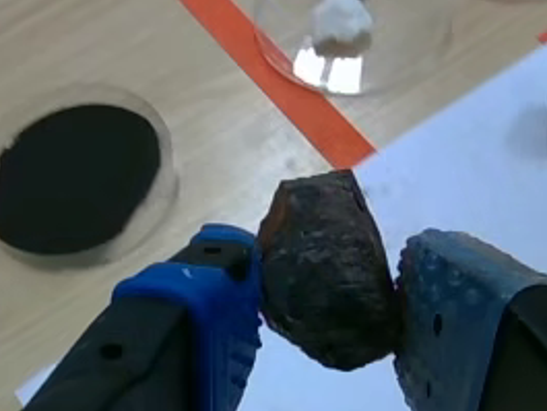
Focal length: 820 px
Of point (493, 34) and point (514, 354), point (493, 34) is lower.
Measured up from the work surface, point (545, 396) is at 19.1 cm.
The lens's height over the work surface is 29.2 cm.
